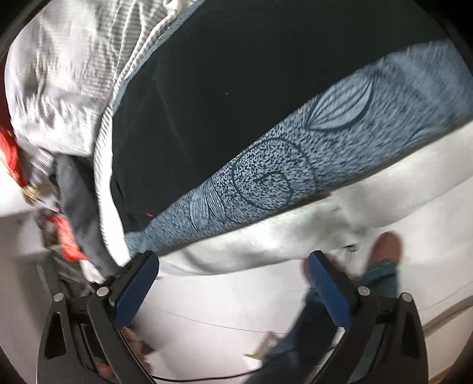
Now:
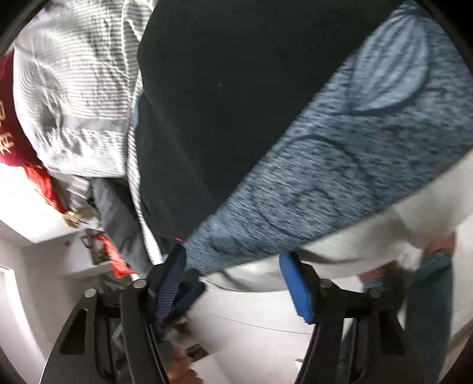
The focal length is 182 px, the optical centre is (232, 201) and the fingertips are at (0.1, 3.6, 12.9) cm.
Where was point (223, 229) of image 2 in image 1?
[202, 199]
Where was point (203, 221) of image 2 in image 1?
[184, 194]
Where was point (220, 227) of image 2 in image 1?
[200, 197]
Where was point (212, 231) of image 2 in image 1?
[191, 201]
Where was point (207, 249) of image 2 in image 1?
[181, 220]
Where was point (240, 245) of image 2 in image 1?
[212, 215]
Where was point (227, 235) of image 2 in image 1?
[204, 205]
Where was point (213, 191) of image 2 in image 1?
[197, 169]
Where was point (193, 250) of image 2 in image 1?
[166, 221]
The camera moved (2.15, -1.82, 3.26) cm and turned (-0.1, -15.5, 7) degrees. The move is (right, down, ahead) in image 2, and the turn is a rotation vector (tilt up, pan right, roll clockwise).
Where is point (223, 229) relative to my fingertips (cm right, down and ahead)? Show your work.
In image 1: (202, 199)
Lens distortion: small
Corrected for the turn = (202, 199) rotated by (0.1, 15.5, -7) degrees = (251, 199)
Disparity in y = 199 - 229 = -30 px
Pixels from centre = 199 - 201 = -2 px
Depth = (focal length · move down - pixels from centre · move ahead) / disparity = (182 · (-1.82) - (-2) · 3.26) / (-30) = (-331.24 - (-6.52)) / (-30) = -324.72 / (-30) = 10.8 cm
Right of the camera = (x - centre x) · depth / focal length = (223 - 232) · 10.8 / 182 = -0.5 cm
Down from the camera = (y - centre y) · depth / focal length = (229 - 201) · 10.8 / 182 = 1.7 cm
Offset = (right, down, depth) - fingertips = (-0.5, 1.7, 10.8) - (0.1, 3.6, 12.9) = (-0.6, -1.9, -2.1) cm
Between the fingers? no
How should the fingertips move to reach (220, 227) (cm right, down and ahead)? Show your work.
In image 1: (200, 197)
Lens distortion: small
Corrected for the turn = (200, 197) rotated by (0.1, 15.5, -7) degrees = (249, 198)
Disparity in x = 249 - 220 = 29 px
Pixels from centre = 249 - 232 = 17 px
Depth = (focal length · move right - pixels from centre · move ahead) / disparity = (182 · 2.15 - 17 · 3.26) / 29 = (391.3 - 55.42) / 29 = 335.88 / 29 = 11.6 cm
Right of the camera = (x - centre x) · depth / focal length = (220 - 232) · 11.6 / 182 = -0.8 cm
Down from the camera = (y - centre y) · depth / focal length = (227 - 201) · 11.6 / 182 = 1.7 cm
Offset = (right, down, depth) - fingertips = (-0.8, 1.7, 11.6) - (0.1, 3.6, 12.9) = (-0.9, -1.9, -1.3) cm
Between the fingers? no
